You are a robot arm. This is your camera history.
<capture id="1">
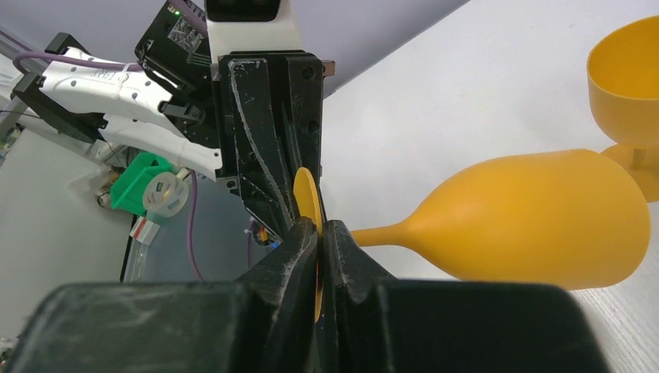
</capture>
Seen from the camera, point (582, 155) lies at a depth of 7.0in.
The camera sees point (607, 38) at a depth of 10.5in.
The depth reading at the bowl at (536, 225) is 6.1in.
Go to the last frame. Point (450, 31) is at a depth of 24.2in.
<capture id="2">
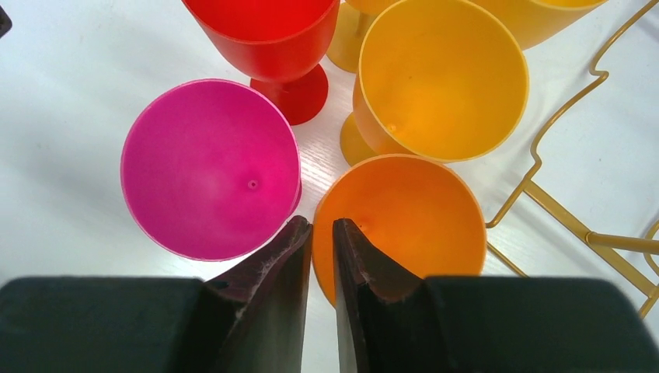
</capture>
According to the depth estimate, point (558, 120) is 13.1in from the camera.
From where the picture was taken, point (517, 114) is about 6.4in away.
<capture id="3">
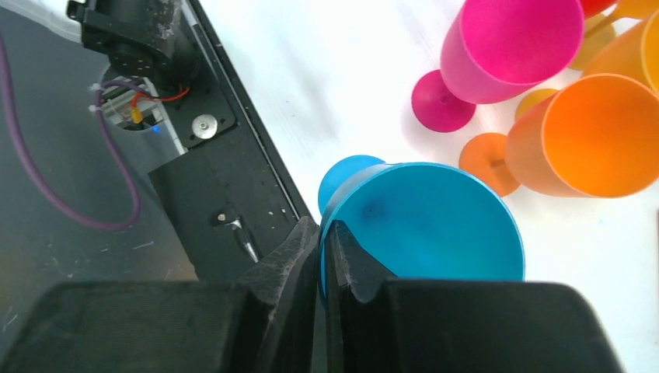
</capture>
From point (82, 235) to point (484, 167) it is 18.7in.
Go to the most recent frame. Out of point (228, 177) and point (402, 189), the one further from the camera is point (228, 177).
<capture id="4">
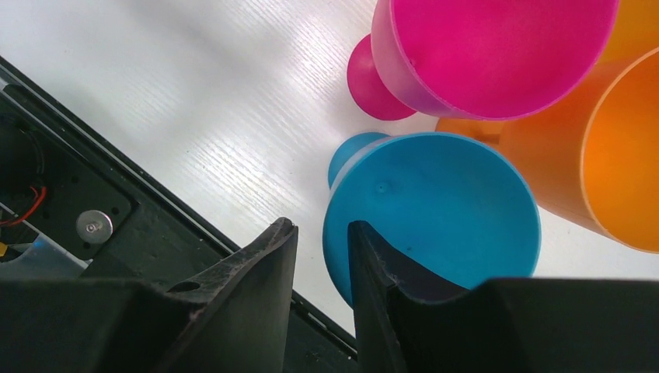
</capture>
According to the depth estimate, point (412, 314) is 1.8in from the camera.
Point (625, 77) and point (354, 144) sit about 6.7in from each other.
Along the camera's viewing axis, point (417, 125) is 11.3in out.
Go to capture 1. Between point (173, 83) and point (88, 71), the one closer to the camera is point (173, 83).
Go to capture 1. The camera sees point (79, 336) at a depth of 1.2in.
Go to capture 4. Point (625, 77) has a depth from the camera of 6.0in.
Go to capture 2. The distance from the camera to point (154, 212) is 6.3in.
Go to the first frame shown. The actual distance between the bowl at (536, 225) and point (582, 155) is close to 2.2in.
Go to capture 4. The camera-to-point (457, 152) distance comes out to 5.5in.
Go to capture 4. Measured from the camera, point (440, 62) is 8.2in away.
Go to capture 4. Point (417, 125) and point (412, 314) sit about 10.2in from each other.
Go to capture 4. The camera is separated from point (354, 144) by 11.0in.
